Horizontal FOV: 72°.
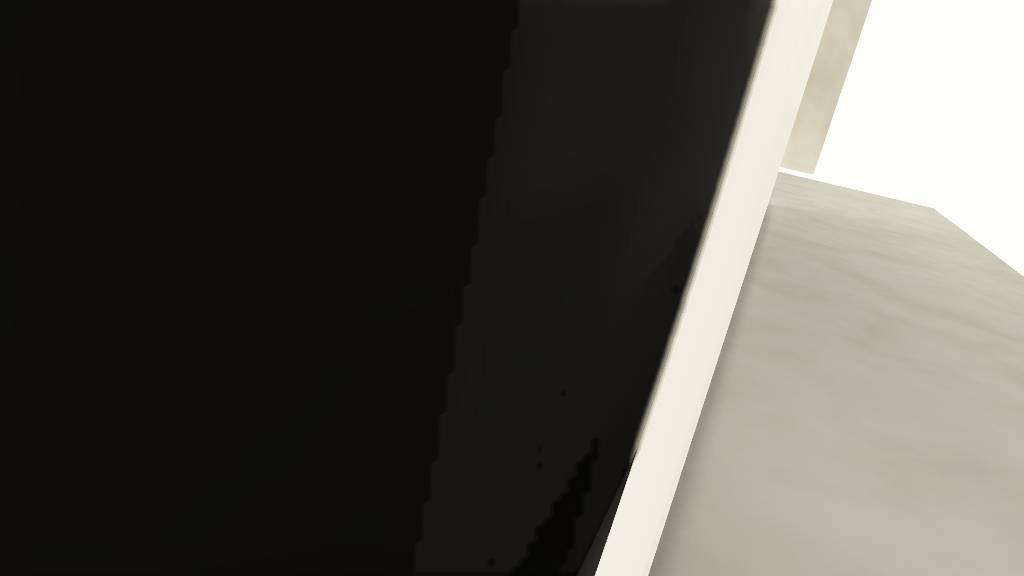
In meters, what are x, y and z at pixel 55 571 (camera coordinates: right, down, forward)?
(-0.069, 0.043, 0.106)

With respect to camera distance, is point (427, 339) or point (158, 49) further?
point (427, 339)

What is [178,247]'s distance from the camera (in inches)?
4.29

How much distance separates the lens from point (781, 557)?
99.1 cm

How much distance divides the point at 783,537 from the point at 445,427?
95.0cm

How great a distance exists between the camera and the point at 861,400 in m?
1.603

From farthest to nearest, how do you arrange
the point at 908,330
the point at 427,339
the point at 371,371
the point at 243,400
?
the point at 908,330
the point at 427,339
the point at 371,371
the point at 243,400

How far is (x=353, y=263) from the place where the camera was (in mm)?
159

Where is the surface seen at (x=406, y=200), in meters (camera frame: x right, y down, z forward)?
(-0.026, -0.022, 0.173)

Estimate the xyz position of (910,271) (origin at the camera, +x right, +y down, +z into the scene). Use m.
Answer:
(1.801, -0.075, 3.175)

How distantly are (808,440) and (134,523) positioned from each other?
1.416 metres

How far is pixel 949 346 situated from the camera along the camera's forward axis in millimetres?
2158

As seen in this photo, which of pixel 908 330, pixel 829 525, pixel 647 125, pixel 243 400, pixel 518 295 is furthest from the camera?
pixel 908 330

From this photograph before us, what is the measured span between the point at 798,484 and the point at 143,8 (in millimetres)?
1278

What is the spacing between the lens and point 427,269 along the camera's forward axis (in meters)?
0.196

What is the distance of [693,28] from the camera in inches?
18.87

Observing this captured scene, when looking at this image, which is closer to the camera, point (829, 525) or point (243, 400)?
point (243, 400)

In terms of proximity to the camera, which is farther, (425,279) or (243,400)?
(425,279)

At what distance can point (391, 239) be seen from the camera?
0.564ft

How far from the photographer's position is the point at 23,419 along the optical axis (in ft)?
0.305

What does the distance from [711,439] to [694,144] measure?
2.488ft

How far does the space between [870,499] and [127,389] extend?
1.318 meters

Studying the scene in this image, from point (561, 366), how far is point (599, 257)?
6.8 cm
